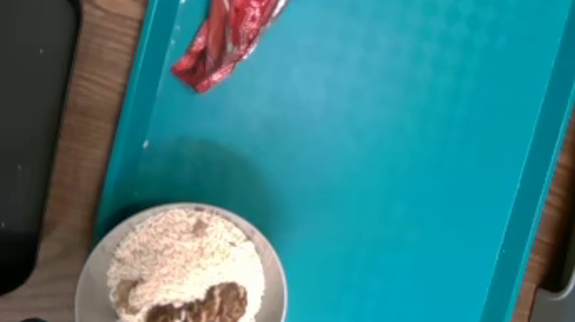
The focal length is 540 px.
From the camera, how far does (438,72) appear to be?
381 millimetres

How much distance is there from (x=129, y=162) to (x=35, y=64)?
0.080 meters

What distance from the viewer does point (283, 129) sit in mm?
365

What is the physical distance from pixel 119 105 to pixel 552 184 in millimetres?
321

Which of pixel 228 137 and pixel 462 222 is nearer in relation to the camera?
pixel 228 137

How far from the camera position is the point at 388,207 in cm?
38.7

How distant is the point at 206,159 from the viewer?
35.8 centimetres

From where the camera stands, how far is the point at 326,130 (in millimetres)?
371

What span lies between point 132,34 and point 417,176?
8.43 inches

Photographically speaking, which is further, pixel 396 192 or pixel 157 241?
pixel 396 192

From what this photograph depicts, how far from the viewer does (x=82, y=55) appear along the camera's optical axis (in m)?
0.338

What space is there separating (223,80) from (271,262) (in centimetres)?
12.0

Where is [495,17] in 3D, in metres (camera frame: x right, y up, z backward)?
(0.151, 0.104, -0.384)

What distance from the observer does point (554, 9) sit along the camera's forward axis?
15.46 inches

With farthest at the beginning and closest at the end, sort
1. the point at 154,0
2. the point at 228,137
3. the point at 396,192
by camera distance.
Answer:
the point at 396,192 > the point at 228,137 > the point at 154,0

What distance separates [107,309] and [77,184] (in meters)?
0.080

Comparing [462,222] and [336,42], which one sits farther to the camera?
[462,222]

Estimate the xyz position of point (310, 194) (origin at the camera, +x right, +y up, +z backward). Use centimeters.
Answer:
(1.6, -2.3, -37.4)

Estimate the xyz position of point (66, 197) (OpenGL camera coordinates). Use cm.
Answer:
(-13.7, -2.3, -34.6)

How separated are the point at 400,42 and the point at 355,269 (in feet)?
0.537

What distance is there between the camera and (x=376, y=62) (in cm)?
37.2

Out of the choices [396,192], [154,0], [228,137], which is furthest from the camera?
[396,192]

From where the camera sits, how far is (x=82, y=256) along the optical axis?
0.353m
